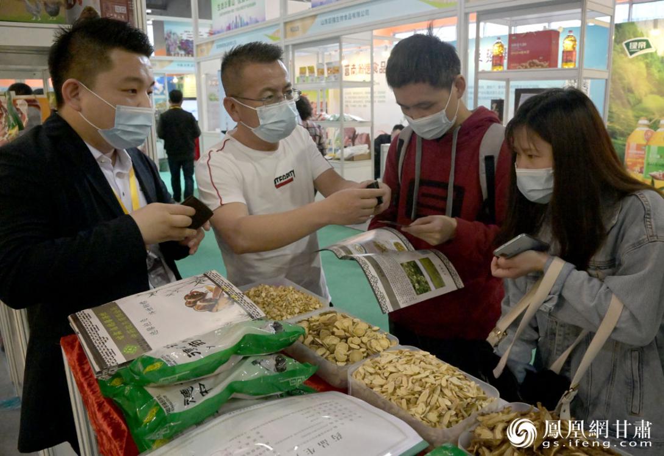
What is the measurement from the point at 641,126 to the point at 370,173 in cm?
327

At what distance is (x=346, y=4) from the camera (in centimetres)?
592

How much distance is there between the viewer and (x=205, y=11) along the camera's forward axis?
14.7 m

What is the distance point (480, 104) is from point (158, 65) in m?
10.5

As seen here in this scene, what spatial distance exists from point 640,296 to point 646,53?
449 cm

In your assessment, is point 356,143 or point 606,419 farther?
point 356,143

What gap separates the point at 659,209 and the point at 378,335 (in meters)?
0.73

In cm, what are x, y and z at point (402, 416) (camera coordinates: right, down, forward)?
(13, 34, 90)

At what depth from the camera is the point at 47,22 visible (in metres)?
2.18

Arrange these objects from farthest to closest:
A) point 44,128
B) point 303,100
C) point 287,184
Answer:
point 303,100 > point 287,184 > point 44,128

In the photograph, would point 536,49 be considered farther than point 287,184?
Yes

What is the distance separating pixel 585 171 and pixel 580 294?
0.31 meters

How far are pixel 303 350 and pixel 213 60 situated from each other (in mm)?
9013

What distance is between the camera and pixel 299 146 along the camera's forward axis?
1.95 m

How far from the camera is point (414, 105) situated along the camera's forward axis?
1659mm

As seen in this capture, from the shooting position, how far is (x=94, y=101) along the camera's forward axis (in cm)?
143

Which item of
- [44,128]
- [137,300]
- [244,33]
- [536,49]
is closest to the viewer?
[137,300]

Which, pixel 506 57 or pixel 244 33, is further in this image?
pixel 244 33

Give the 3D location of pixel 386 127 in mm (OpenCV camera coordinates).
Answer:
(831, -1515, 7559)

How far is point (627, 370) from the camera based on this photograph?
4.06ft

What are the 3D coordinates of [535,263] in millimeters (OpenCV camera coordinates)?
(498, 86, 1220)

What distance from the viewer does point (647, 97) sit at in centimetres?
462

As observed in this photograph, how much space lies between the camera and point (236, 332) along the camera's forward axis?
99 centimetres
